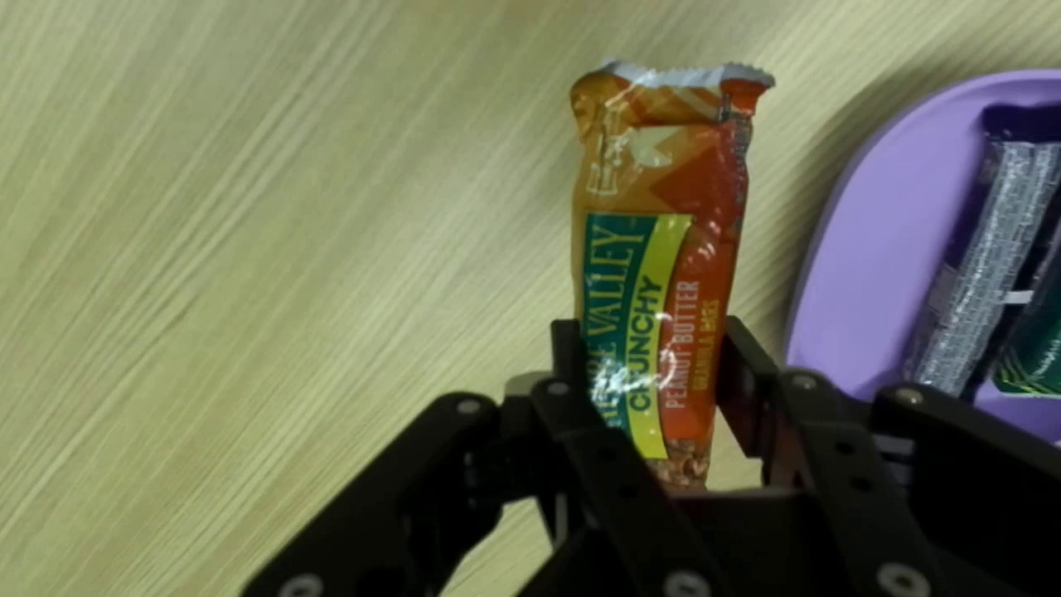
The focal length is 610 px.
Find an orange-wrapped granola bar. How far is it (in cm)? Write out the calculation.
Position in the image: (658, 270)
Opposite edges: (571, 253), (732, 281)
Apparent span = sqrt((732 - 571)**2 + (281 - 253)**2) = 163 px
Physical span ~ 3.9 cm
Depth = focal length * physical span / apparent span = 610 * 3.9 / 163 = 14.6 cm
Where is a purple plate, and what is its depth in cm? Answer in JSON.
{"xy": [888, 241], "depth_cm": 28.6}
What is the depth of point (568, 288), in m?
0.297
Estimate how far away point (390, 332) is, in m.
0.307
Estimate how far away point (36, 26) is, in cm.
24.4
